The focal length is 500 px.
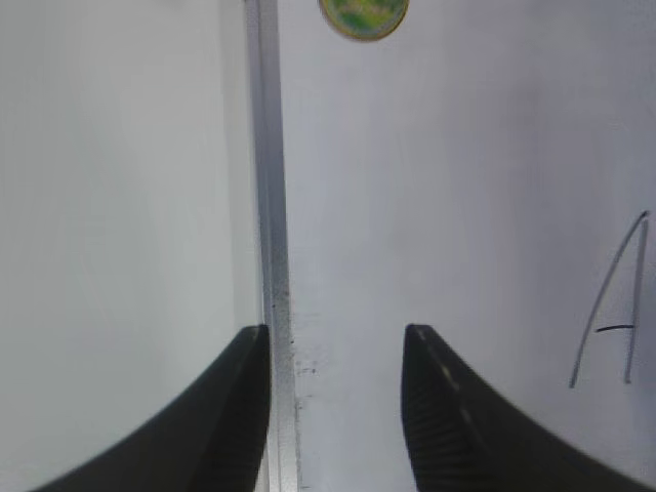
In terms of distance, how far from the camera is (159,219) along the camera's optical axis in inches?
11.09

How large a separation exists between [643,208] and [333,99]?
21.2 cm

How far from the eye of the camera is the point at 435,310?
0.308 meters

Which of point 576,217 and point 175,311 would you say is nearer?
point 175,311

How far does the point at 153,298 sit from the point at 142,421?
69 millimetres

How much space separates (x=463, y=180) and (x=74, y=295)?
232 mm

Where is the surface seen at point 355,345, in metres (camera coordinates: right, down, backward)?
(0.016, 0.070, -0.300)

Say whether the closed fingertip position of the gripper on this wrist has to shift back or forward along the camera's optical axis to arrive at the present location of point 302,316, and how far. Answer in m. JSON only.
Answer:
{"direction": "forward", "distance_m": 0.174}

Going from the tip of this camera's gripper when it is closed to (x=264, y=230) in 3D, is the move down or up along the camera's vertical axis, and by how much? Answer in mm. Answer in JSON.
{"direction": "up", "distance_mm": 35}

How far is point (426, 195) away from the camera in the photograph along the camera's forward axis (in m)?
0.303

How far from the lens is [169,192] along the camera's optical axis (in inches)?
11.10

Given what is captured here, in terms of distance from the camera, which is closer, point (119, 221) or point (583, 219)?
point (119, 221)

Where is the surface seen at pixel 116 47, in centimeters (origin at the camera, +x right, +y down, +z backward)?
(-11.4, -9.7, -27.3)

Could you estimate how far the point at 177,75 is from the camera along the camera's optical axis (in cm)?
27.9

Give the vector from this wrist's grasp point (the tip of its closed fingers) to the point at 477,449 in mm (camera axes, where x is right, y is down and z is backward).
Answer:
(18, -5, 49)

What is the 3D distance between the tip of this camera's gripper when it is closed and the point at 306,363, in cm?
18.2

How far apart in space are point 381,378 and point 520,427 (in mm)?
235

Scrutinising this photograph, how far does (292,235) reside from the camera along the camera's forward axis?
0.956 feet

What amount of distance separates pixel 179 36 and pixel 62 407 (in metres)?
0.213

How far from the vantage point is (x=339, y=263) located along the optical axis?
0.973ft

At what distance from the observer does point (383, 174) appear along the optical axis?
298 millimetres

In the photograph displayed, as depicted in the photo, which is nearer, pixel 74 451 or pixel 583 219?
pixel 74 451

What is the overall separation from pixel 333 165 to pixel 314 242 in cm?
4.6

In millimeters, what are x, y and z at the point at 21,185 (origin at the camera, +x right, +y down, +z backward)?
(-163, -23, -269)

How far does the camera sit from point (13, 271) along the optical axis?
271mm
